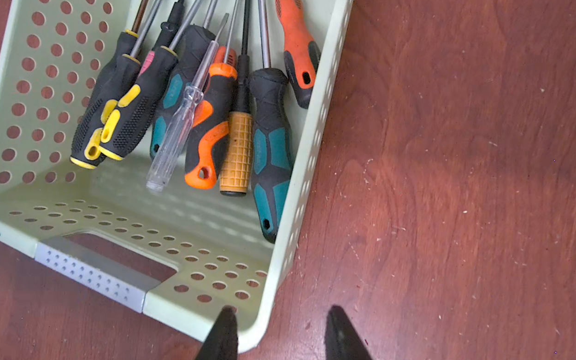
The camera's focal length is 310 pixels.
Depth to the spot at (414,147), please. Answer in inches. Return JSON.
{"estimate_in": 8.0}
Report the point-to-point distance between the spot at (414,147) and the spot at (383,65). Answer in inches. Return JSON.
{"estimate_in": 2.2}
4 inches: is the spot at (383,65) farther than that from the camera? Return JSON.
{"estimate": true}
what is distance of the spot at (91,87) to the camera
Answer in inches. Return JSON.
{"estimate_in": 9.9}
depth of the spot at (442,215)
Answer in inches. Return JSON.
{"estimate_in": 7.9}
